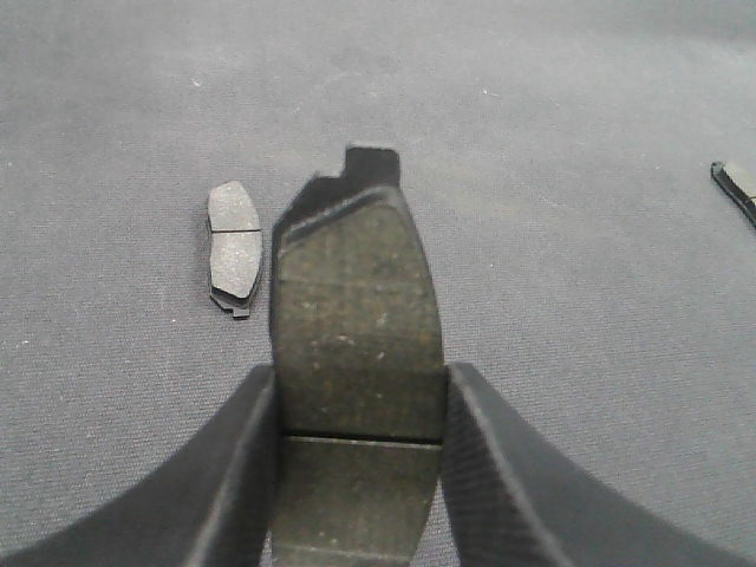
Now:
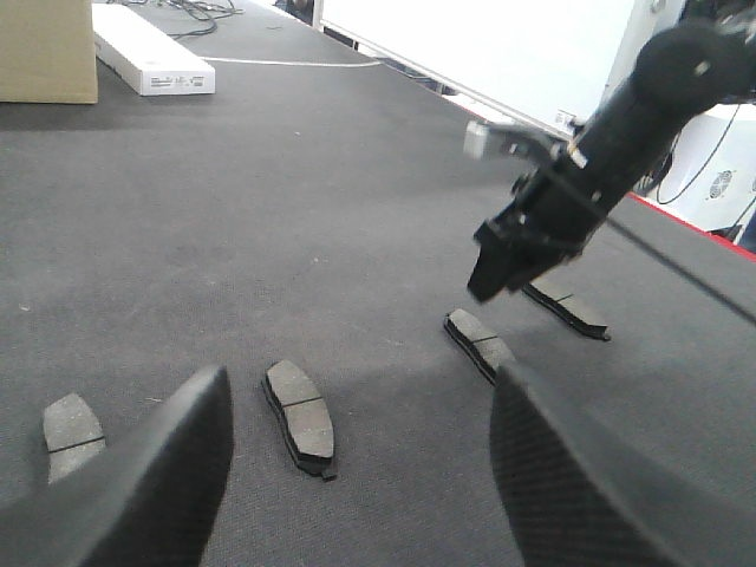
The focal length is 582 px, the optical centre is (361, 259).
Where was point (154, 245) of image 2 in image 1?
[321, 40]
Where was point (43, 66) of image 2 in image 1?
out of view
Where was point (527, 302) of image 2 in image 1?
[712, 191]
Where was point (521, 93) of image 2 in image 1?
out of view
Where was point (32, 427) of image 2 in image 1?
[198, 203]
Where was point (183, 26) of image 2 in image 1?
out of view
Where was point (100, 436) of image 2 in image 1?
[258, 229]
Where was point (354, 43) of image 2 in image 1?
out of view
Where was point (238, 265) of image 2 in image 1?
[402, 80]
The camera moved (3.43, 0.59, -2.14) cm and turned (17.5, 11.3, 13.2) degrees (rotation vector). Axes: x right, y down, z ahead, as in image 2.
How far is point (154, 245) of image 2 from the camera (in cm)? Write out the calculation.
Same point in image 1: (321, 40)
Lens distortion: small
With the camera's turn undone = (321, 40) rotated by (-17.5, -11.3, -13.2) degrees = (180, 249)
Shift in x = 180 − 154 = 26 px
Pixels from centre = 180 − 361 = -181 px
Depth = (focal length × move right − pixels from centre × move ahead) / shift = (582 × 3.43 − (-181) × (-2.14)) / 26 = (1996.26 − 387.34) / 26 = 1608.92 / 26 = 61.9 cm
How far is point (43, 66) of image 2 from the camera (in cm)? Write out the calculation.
Same point in image 1: out of view, so can't triangulate
Estimated depth ≈ 88.5 cm
